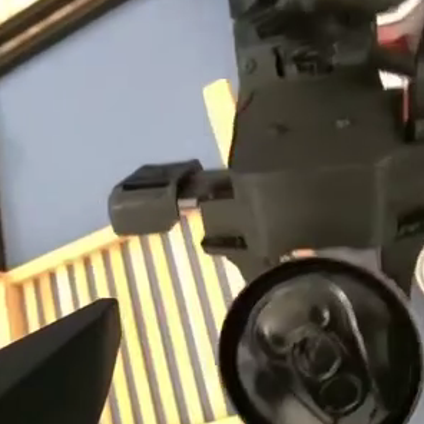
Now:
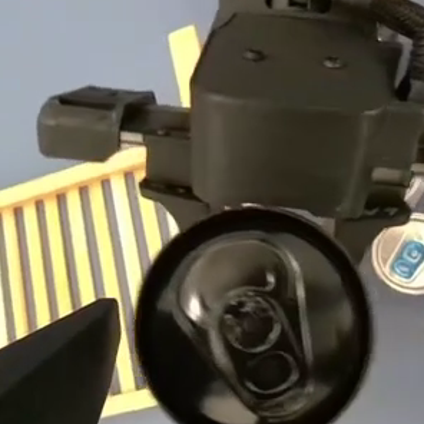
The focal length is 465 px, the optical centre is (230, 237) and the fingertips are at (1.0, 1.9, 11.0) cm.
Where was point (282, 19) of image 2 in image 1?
[295, 86]
